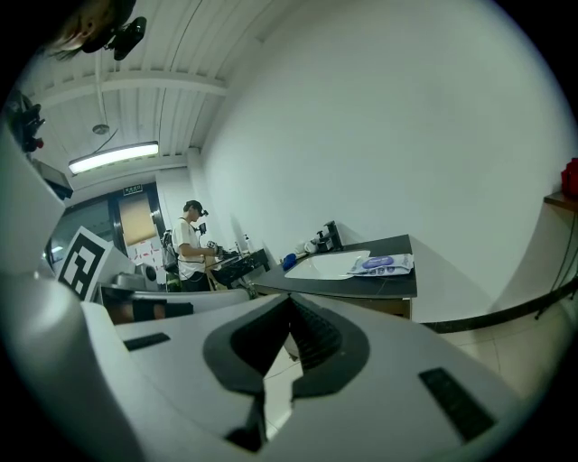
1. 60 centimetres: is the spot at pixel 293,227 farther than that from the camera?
Yes.
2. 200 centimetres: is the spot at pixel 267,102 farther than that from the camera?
No.
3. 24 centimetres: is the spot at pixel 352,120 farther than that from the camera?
Yes.
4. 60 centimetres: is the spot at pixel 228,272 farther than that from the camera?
Yes.
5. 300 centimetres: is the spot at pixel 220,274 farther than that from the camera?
No.
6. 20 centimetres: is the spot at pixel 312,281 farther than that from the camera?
Yes.
